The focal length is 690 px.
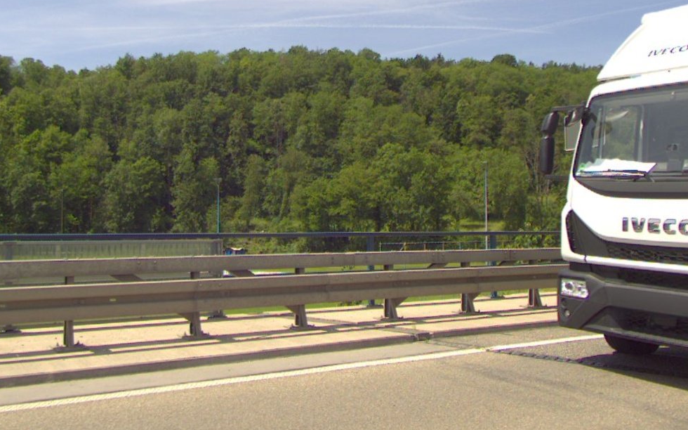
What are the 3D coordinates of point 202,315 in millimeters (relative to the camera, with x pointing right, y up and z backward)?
(-1692, -1152, -8063)

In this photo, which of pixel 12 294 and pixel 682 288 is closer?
pixel 12 294

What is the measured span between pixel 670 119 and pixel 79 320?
699 centimetres

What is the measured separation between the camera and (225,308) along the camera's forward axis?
8539 mm

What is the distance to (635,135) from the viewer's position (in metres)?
7.86

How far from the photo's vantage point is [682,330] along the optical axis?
8.22 m

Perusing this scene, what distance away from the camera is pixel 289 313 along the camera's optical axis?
8.55m

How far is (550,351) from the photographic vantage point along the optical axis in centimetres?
733

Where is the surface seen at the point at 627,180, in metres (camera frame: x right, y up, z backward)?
(2.84, 0.34, -7.54)

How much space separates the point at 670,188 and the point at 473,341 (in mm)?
2384

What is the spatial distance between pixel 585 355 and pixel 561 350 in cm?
23

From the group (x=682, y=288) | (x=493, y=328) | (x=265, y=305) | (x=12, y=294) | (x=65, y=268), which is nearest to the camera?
(x=12, y=294)

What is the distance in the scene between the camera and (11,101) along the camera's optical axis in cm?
2475

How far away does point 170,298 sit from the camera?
6618 millimetres

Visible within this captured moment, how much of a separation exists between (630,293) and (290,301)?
3462mm

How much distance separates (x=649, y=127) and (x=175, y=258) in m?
5.29

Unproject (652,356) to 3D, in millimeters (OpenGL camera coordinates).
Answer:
(2978, -1328, -7327)

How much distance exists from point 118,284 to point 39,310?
0.76m

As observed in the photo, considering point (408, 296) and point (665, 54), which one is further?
point (408, 296)

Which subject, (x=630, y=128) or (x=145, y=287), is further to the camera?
(x=630, y=128)

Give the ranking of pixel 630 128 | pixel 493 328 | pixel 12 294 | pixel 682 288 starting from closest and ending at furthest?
pixel 12 294 → pixel 682 288 → pixel 630 128 → pixel 493 328

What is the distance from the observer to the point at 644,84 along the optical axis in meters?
7.71

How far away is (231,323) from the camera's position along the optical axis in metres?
7.57
